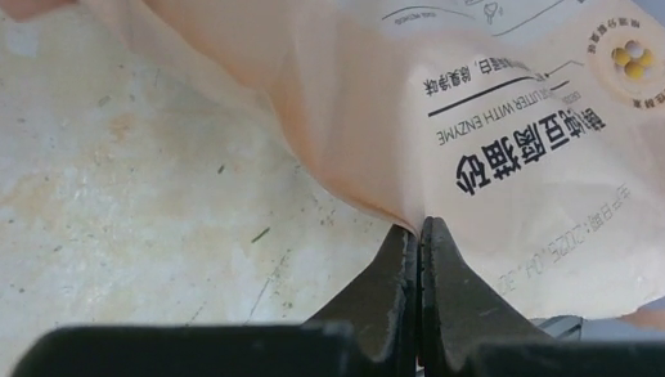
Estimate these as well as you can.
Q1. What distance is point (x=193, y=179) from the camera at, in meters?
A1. 0.320 meters

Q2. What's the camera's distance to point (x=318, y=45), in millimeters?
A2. 171 millimeters

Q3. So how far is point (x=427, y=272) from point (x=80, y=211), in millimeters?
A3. 226 millimeters

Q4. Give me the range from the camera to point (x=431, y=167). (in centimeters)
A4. 15.3 centimeters

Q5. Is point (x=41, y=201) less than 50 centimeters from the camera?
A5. yes

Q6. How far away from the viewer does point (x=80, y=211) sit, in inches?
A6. 11.2 inches

